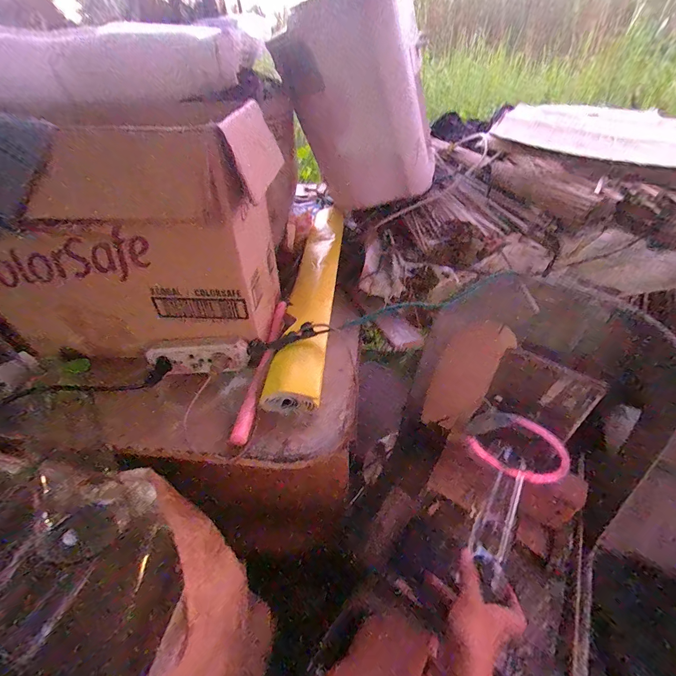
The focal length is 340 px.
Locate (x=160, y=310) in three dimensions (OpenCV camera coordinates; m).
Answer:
(-0.241, -0.037, 0.456)

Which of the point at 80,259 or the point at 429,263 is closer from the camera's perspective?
the point at 80,259

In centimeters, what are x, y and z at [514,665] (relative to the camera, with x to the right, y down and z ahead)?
(24.0, 44.4, 45.6)

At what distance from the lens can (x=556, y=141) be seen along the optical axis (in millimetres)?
726

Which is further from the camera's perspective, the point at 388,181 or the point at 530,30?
the point at 530,30

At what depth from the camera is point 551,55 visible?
1.210 metres

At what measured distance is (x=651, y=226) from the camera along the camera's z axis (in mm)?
600

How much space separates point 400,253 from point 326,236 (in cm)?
18.4

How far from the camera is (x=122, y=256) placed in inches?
15.94

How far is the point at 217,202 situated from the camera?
0.399 meters

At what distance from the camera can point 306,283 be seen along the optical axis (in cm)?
62.2

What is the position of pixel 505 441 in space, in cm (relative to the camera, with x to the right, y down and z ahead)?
(28.8, 17.9, 58.0)

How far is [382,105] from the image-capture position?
24.73 inches

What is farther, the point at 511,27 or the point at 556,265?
the point at 511,27

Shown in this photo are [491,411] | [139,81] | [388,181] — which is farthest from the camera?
[388,181]

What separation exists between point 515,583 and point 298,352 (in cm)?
48.5

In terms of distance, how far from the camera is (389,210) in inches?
29.09

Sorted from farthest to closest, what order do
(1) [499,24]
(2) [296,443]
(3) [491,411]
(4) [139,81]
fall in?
1. (1) [499,24]
2. (3) [491,411]
3. (4) [139,81]
4. (2) [296,443]

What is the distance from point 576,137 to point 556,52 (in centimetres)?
78.5

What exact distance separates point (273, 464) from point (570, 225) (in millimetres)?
672

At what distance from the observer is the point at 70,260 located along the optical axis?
0.407 metres

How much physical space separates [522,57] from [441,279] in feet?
3.992

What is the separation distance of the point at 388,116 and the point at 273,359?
1.686ft
